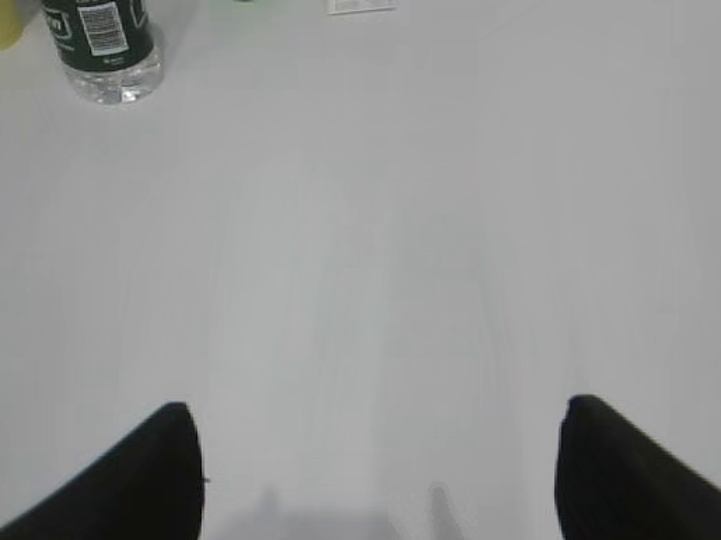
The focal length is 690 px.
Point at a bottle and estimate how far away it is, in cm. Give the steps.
Location: (109, 52)
Edges: (62, 58), (151, 31)
Size in pixels = sqrt((151 - 62)^2 + (58 - 31)^2) = 93 px
True size ≈ 5.2 cm
Depth = focal length * true size / size in pixels = 690 * 5.2 / 93 = 38.6 cm
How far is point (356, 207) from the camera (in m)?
0.376
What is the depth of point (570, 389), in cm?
31.5
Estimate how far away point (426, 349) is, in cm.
32.5
